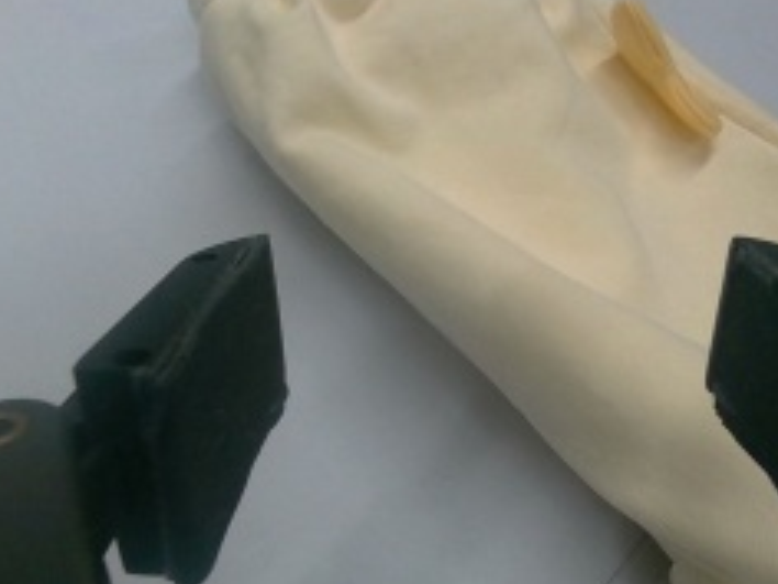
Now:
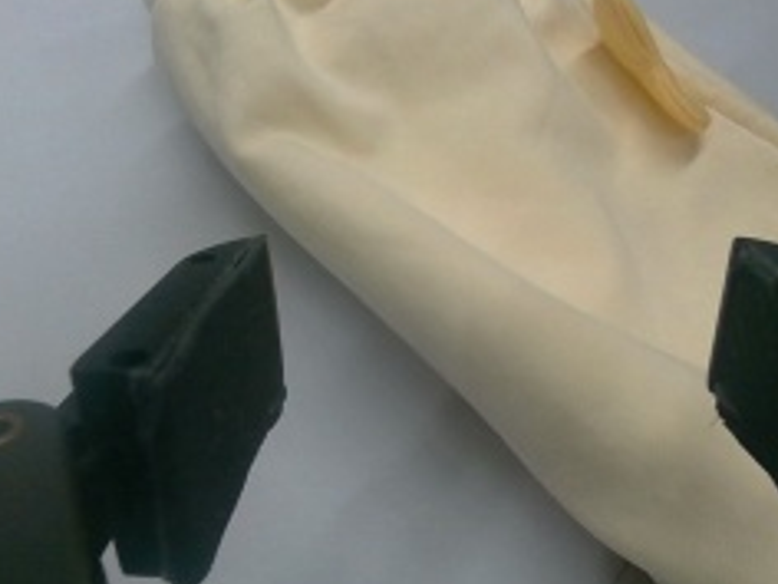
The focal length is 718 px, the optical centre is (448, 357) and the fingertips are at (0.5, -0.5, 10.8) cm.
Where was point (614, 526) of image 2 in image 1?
[632, 495]
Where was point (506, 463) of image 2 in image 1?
[528, 438]
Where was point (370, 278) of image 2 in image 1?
[402, 262]
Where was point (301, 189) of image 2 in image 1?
[339, 182]
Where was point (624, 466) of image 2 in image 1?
[642, 439]
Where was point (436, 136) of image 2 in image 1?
[464, 136]
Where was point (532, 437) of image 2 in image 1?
[554, 409]
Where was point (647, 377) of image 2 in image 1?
[664, 359]
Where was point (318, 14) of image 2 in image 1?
[355, 23]
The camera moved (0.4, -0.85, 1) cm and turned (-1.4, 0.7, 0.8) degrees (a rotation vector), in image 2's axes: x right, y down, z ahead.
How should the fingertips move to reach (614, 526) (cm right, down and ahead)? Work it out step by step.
Same point in image 1: (632, 495)
Lens distortion: small
Corrected for the turn = (632, 495) rotated by (1.4, -0.7, -0.8) degrees = (624, 474)
Shift in y = 474 - 526 = -52 px
Pixels from centre = 474 - 357 = 117 px
Depth = (focal length * move down - pixels from centre * move ahead) / shift = (718 * (-0.85) - 117 * 1) / (-52) = (-610.3 - 117) / (-52) = -727.3 / (-52) = 14.0 cm
Right of the camera = (x - centre x) * depth / focal length = (614 - 448) * 14.0 / 718 = 3.2 cm
Down from the camera = (y - centre y) * depth / focal length = (526 - 357) * 14.0 / 718 = 3.3 cm
From the fingertips = (right, down, depth) - fingertips = (3.2, 3.3, 14.0) - (0.5, -0.5, 10.8) = (2.7, 3.8, 3.2) cm
Is that point where the fingertips would close? no
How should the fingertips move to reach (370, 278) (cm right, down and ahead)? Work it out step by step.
Same point in image 1: (402, 262)
Lens distortion: small
Corrected for the turn = (402, 262) rotated by (1.4, -0.7, -0.8) degrees = (392, 245)
Shift in y = 245 - 278 = -33 px
Pixels from centre = 245 - 357 = -112 px
Depth = (focal length * move down - pixels from centre * move ahead) / shift = (718 * (-0.85) - (-112) * 1) / (-33) = (-610.3 - (-112)) / (-33) = -498.3 / (-33) = 15.1 cm
Right of the camera = (x - centre x) * depth / focal length = (370 - 448) * 15.1 / 718 = -1.6 cm
Down from the camera = (y - centre y) * depth / focal length = (278 - 357) * 15.1 / 718 = -1.7 cm
From the fingertips = (right, down, depth) - fingertips = (-1.6, -1.7, 15.1) - (0.5, -0.5, 10.8) = (-2.1, -1.2, 4.3) cm
Is that point where the fingertips would close? no
